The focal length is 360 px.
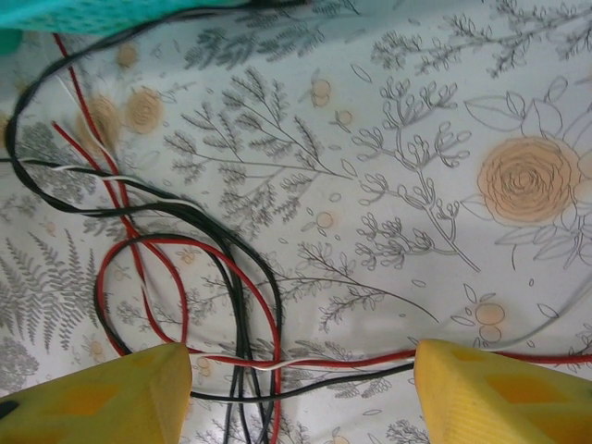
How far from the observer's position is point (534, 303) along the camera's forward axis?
16.7cm

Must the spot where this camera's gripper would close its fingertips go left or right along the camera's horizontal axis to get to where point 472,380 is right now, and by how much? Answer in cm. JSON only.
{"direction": "right", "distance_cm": 3.2}

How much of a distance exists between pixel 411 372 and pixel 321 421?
0.07 meters

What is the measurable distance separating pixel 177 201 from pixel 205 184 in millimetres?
24

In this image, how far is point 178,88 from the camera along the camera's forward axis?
0.22 m

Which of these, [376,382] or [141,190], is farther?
[141,190]

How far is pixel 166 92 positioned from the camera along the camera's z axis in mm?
223

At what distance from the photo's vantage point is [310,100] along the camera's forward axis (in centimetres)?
19.2

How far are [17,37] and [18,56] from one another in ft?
0.04

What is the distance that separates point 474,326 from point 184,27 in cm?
23.1

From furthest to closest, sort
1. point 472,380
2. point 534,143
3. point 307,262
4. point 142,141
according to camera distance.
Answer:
point 142,141 → point 307,262 → point 534,143 → point 472,380

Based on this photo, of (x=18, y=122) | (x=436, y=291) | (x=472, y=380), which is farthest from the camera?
(x=18, y=122)

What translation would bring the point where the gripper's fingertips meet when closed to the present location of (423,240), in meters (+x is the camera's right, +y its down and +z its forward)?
(0.061, -0.026, 0.088)

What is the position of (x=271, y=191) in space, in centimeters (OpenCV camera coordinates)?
(-1.6, -1.8, 20.7)

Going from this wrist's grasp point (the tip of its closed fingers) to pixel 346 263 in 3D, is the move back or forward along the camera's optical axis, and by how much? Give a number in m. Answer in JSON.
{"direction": "forward", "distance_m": 0.103}

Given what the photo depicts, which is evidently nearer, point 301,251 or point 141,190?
point 301,251

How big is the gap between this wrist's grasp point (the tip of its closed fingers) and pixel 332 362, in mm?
122

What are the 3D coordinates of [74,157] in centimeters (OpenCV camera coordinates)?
(-16.2, -4.6, 25.8)

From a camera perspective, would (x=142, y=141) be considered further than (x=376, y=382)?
Yes

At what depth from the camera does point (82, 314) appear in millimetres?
276

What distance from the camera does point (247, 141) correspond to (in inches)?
8.20

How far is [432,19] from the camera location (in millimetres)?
167

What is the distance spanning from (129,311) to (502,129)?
0.26 meters

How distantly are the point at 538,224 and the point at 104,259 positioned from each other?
0.27 meters

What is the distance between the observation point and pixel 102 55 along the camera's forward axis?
0.24m

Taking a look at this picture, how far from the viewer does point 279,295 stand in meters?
0.21

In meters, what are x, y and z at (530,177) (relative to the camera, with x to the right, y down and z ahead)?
(0.104, -0.020, 0.161)
